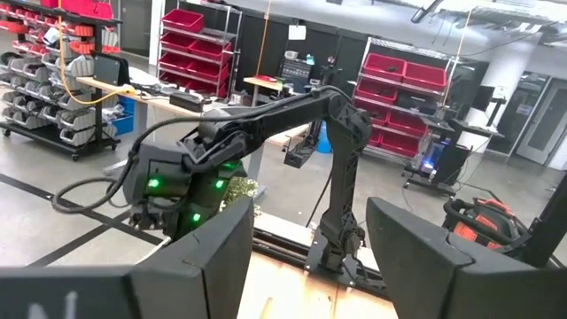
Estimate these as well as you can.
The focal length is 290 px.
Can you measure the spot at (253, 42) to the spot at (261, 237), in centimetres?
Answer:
466
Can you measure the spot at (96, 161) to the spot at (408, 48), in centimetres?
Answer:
457
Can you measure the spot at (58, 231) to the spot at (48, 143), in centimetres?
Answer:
141
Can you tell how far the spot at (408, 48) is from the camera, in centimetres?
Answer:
455
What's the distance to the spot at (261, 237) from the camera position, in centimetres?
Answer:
78
